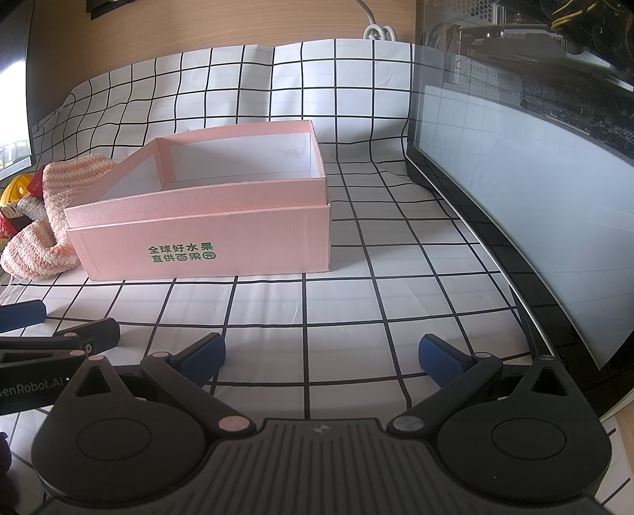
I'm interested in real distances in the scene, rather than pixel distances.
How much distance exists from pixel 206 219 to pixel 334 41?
28.7 cm

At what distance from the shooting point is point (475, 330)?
169 mm

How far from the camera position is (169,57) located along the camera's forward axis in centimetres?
31.0

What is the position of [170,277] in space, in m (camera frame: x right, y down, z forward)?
(-0.111, 0.006, 0.201)

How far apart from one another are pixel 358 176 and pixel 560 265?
0.261m

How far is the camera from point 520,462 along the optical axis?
0.038m

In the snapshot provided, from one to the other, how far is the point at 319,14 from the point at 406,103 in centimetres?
17.4

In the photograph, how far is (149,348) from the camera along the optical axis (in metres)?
0.154

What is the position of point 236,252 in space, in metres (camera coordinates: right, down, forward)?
(-0.056, -0.010, 0.192)

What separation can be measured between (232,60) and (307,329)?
363 mm

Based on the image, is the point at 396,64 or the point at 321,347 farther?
the point at 396,64

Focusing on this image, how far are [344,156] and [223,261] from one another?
255 mm

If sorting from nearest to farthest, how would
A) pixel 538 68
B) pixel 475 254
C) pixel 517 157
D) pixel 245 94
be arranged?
pixel 538 68 < pixel 517 157 < pixel 475 254 < pixel 245 94

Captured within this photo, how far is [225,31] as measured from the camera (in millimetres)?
301

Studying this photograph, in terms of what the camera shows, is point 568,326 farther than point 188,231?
No

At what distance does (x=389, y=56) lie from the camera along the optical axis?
0.292 meters

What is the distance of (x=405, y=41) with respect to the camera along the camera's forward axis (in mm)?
300

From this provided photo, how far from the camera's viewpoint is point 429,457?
46mm

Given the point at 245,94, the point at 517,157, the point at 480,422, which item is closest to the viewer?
the point at 480,422

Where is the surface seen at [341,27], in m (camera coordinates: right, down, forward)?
(0.027, -0.319, 0.302)

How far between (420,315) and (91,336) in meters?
0.188

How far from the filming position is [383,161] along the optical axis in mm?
382

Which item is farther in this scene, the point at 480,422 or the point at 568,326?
the point at 568,326
